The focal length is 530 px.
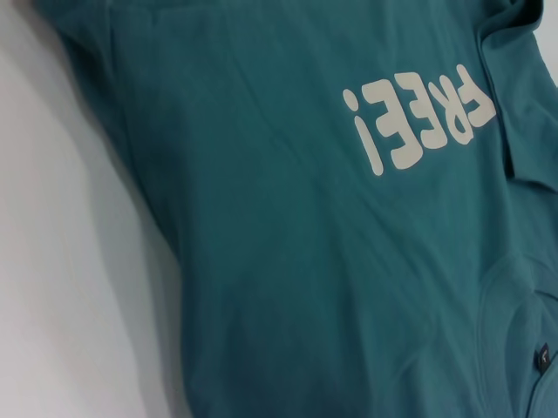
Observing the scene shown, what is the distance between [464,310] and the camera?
0.981ft

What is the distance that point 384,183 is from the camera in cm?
28.9

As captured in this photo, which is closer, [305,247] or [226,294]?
[226,294]

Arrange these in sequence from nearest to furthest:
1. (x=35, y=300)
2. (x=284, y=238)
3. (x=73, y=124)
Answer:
(x=35, y=300) → (x=73, y=124) → (x=284, y=238)

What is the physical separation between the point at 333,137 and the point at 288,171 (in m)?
0.046

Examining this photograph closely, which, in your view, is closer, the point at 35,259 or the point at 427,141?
the point at 35,259

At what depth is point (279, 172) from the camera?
0.774 ft

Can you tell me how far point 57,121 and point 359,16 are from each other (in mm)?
214

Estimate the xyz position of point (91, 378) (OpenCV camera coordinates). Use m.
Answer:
(-0.056, 0.051, 0.165)

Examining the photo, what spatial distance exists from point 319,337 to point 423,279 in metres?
0.086

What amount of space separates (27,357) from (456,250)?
240 mm

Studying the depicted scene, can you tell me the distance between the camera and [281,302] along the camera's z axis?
21.1 cm

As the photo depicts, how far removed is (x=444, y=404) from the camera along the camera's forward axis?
0.851ft

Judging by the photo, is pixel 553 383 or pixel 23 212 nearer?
pixel 23 212

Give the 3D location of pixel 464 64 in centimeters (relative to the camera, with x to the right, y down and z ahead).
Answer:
(14.6, -11.4, 40.8)

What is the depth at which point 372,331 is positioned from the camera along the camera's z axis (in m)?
0.237

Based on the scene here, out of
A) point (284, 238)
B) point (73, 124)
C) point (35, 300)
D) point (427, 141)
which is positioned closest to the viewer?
point (35, 300)

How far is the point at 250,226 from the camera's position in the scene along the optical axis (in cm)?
21.2

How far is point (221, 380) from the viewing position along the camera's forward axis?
0.613 feet

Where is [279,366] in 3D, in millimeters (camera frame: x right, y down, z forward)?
(2, 58, 201)

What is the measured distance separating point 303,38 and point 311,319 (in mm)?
153

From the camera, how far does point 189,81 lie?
21.2 centimetres

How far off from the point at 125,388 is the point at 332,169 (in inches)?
5.64
